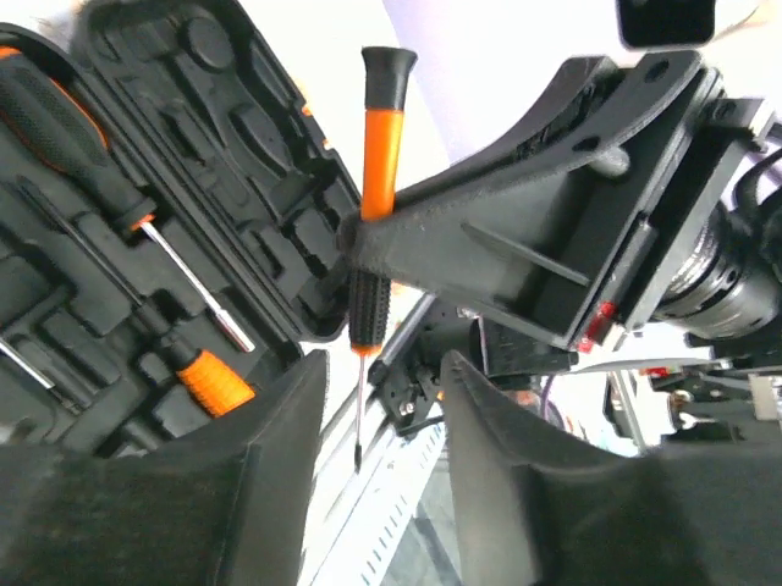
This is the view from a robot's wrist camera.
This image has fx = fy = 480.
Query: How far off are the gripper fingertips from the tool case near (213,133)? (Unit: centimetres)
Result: 25.6 cm.
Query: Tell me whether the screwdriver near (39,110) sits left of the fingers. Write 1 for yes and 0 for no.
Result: 1
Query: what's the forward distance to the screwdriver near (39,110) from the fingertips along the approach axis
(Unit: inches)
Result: 5.2 in.
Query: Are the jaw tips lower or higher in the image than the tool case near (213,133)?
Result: Lower.
